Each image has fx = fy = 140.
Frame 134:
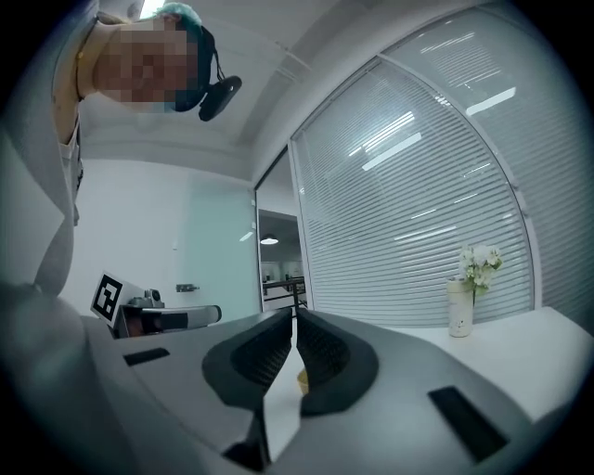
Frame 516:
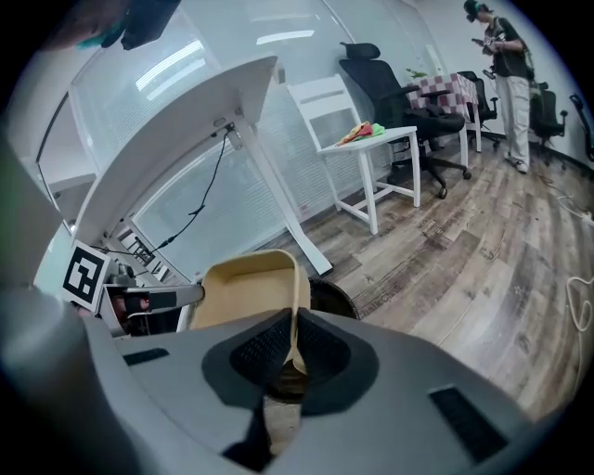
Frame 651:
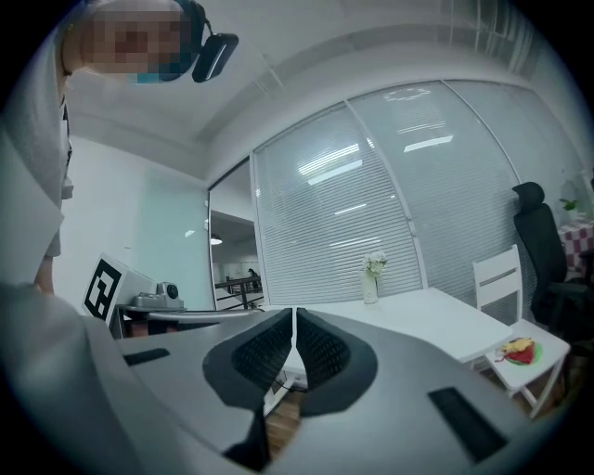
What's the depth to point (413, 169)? 68.7 centimetres
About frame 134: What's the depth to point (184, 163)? 146.1 centimetres
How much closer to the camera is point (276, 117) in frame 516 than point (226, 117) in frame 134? 95.5 centimetres
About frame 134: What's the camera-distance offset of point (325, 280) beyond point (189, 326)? 68.6 centimetres
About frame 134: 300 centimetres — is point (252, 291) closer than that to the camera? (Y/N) Y
